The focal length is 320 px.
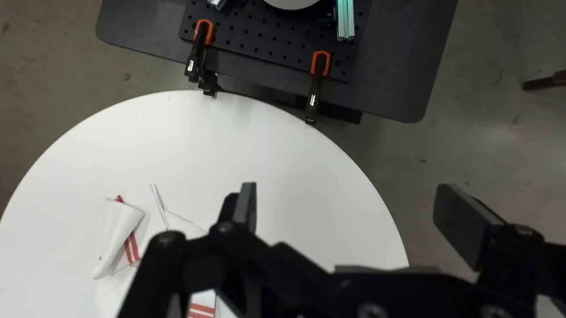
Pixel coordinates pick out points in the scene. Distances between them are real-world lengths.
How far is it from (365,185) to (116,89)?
4.127 ft

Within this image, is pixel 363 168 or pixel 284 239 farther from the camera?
pixel 363 168

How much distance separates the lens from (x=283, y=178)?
2.140 feet

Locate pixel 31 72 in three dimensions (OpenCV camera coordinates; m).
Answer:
(-1.140, -0.394, 1.475)

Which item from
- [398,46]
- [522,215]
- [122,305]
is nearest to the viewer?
[122,305]

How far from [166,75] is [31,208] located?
0.854 m

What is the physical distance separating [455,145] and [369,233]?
924 millimetres

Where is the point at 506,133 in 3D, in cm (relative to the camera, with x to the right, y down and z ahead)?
(92.7, -10.6, 134.2)

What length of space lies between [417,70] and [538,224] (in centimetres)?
121.4

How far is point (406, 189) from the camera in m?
1.387

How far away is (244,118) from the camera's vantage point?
0.652 meters

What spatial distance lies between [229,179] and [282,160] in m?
0.115

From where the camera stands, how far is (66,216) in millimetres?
712

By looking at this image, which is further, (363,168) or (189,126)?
(363,168)

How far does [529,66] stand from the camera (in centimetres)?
133.2

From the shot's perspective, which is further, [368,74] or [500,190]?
[500,190]

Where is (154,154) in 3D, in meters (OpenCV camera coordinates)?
(-0.265, -0.010, 0.669)

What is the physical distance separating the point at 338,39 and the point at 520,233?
1.577 ft

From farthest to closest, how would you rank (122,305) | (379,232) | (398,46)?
1. (379,232)
2. (398,46)
3. (122,305)

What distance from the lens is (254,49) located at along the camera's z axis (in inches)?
21.69

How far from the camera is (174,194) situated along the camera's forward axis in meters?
0.671

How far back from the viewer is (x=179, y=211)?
2.193 feet

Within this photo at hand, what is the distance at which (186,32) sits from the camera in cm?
56.4
